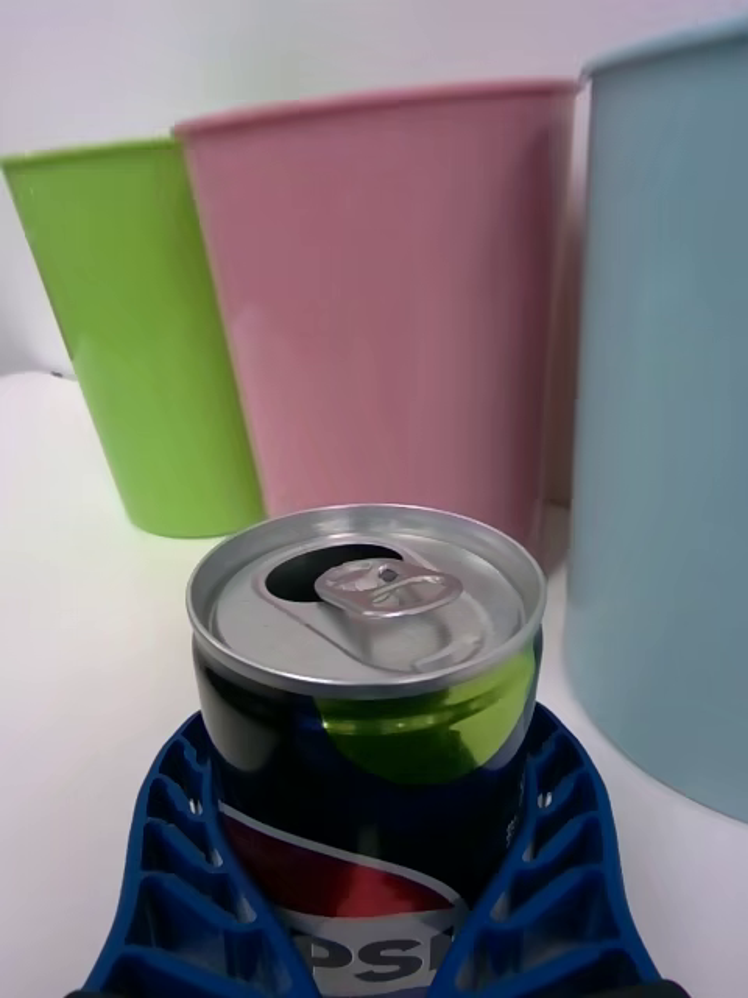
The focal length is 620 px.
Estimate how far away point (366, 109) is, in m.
0.179
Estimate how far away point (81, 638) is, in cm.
32.0
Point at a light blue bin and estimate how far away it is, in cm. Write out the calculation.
Position in the image: (658, 618)
Endpoints: (656, 42), (656, 777)
Size in the image = 777 - 42 = 735 px
Actual size ~ 22.0 cm
Distance from the camera = focal length * actual size / size in the image = 620 * 22.0 / 735 = 18.6 cm
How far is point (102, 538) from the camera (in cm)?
40.8
